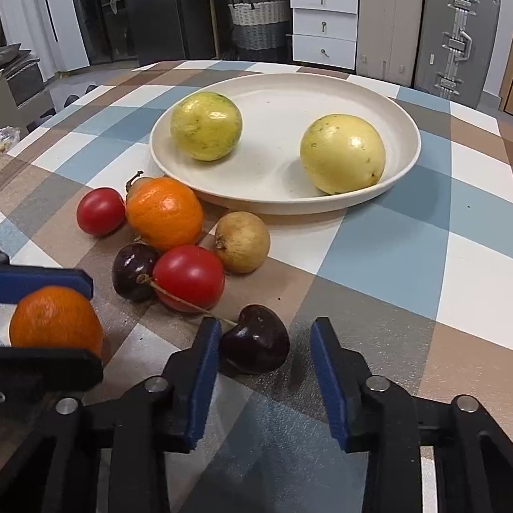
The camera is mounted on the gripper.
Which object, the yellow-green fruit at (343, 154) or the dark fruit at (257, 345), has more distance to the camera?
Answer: yellow-green fruit
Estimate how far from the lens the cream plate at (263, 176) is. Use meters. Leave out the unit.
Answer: 0.199
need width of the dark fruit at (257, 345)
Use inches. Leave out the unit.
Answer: 0.9
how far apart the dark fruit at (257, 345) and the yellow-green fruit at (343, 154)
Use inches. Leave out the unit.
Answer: 4.0
